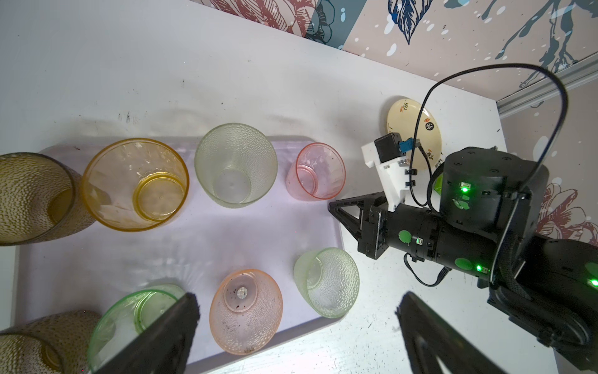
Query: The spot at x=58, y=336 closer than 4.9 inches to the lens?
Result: no
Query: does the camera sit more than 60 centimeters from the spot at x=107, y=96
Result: no
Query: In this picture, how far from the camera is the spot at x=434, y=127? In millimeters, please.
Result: 478 millimeters
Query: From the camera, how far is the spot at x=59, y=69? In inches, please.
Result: 11 inches
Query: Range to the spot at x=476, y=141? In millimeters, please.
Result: 547 millimeters
